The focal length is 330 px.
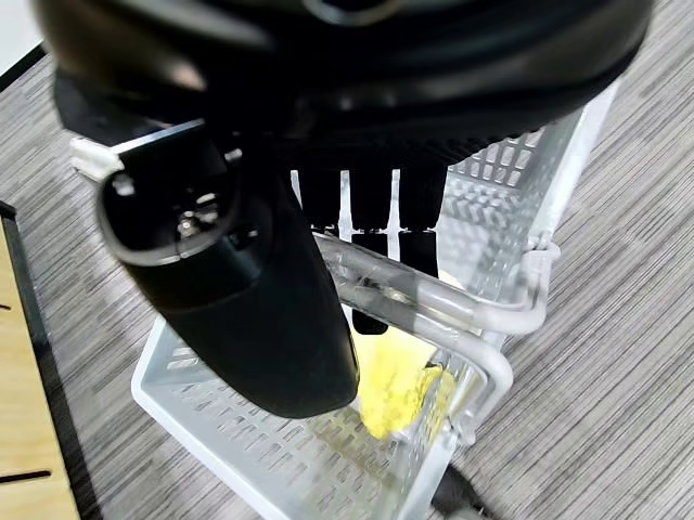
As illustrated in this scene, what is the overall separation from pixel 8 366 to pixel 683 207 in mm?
1400

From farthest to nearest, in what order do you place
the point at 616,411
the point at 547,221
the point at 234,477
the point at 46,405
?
1. the point at 46,405
2. the point at 616,411
3. the point at 234,477
4. the point at 547,221

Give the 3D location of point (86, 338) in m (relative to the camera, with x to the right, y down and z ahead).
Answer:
(-0.688, 0.181, 0.866)

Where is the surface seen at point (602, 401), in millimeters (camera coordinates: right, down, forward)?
(405, 206, 512)

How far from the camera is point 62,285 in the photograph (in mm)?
972

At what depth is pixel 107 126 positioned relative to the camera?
2.09 inches

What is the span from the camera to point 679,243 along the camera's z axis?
55.9 centimetres

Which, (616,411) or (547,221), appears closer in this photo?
(547,221)

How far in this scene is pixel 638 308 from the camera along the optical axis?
54.2 cm

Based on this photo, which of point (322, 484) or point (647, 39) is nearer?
point (322, 484)

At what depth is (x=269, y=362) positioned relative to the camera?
67mm

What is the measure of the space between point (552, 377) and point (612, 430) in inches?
4.10

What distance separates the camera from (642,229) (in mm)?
584

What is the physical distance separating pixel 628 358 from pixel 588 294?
115 millimetres

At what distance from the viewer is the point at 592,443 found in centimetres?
49.7

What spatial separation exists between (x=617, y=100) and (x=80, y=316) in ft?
4.648

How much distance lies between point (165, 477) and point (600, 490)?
778 mm

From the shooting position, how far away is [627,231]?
59.0 centimetres

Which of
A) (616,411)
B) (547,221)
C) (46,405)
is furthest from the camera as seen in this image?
(46,405)

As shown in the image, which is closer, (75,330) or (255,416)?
(255,416)

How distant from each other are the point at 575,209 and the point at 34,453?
1156 mm

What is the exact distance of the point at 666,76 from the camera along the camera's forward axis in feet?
2.216

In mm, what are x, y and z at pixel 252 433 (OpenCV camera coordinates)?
(-89, 155, 310)
